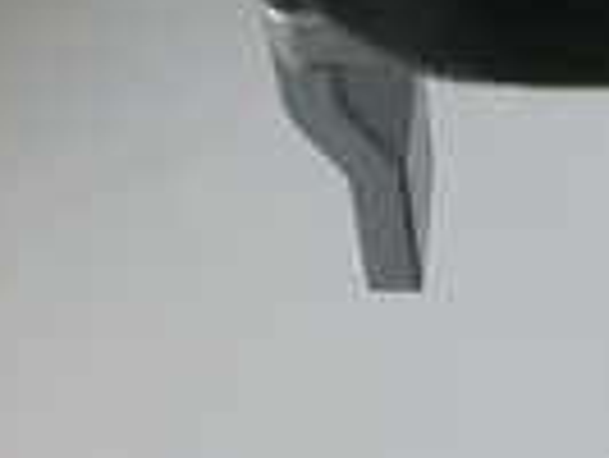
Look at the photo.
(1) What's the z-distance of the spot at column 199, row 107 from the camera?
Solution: 392 mm
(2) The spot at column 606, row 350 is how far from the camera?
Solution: 311 mm
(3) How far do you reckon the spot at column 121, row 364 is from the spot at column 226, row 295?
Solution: 29 mm
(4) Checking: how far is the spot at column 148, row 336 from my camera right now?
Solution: 336 mm
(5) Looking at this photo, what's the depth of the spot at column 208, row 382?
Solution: 324 mm
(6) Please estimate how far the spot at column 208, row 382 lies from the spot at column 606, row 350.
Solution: 90 mm
